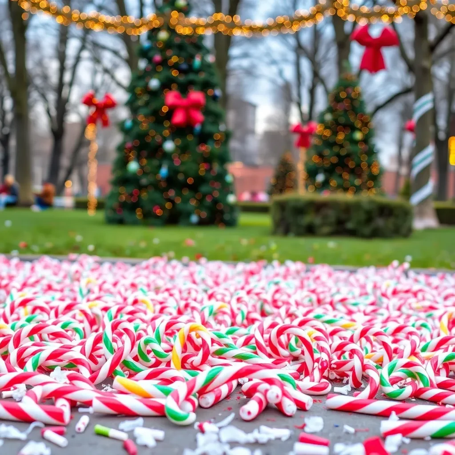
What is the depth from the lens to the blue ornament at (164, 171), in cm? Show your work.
Opposite edges: (164, 164), (164, 179)
Actual span across the line of sight ≈ 29.4 cm
Apparent span = 179 − 164 = 15 px
Focal length ≈ 550 px
Distance from the camera = focal length × actual span / apparent span = 550 × 29.4 / 15 = 1078.0 cm
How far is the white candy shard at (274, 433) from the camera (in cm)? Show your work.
Opposite edges: (258, 431), (290, 436)
Actual span across the line of sight ≈ 9.8 cm
Apparent span = √((290 − 258)² + (436 − 431)²) = 32 px
Distance from the camera = focal length × actual span / apparent span = 550 × 9.8 / 32 = 168.4 cm
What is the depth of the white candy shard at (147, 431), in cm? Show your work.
Opposite edges: (133, 430), (164, 436)
Actual span across the line of sight ≈ 9.5 cm
Apparent span = √((164 − 133)² + (436 − 430)²) = 32 px
Distance from the camera = focal length × actual span / apparent span = 550 × 9.5 / 32 = 163.3 cm
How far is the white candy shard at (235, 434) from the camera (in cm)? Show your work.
Opposite edges: (218, 433), (247, 435)
Actual span across the line of sight ≈ 8.6 cm
Apparent span = √((247 − 218)² + (435 − 433)²) = 29 px
Distance from the camera = focal length × actual span / apparent span = 550 × 8.6 / 29 = 163.1 cm
